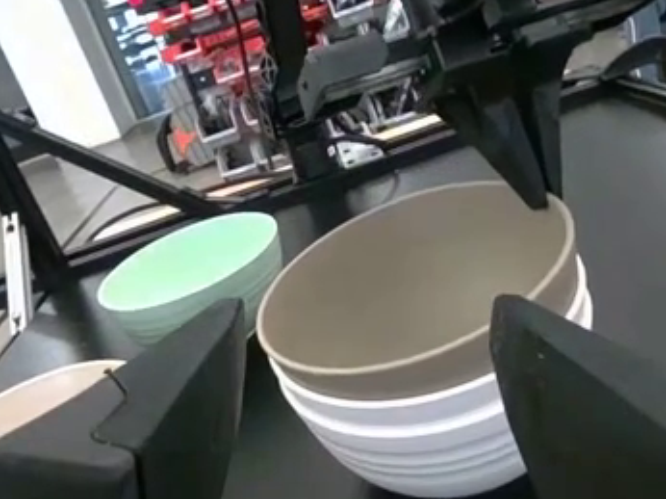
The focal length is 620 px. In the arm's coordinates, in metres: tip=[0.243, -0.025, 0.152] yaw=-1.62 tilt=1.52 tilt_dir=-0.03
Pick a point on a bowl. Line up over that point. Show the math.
Bowl: at (374, 315)
Spot straight below the gripper: below the image
Error right in the image ≈ -0.018 m
Error up in the image ≈ 0.191 m
Image right, in the arm's axes = (cos(yaw), sin(yaw)) = (cos(-1.62), sin(-1.62)) = (-0.049, -0.999)
Image up, in the arm's axes = (-sin(yaw), cos(yaw)) = (0.999, -0.049)
Move = error right × image right + error up × image up = -0.018 × (-0.049, -0.999) + 0.191 × (0.999, -0.049) = (0.192, 0.009) m
Goal = tip + move = (0.243, -0.025) + (0.192, 0.009) = (0.435, -0.016) m
Length of the move = √(0.192² + 0.009²) = 0.192 m
Lined up already (within 0.02 m)? 0.192 ≥ 0.02, so no
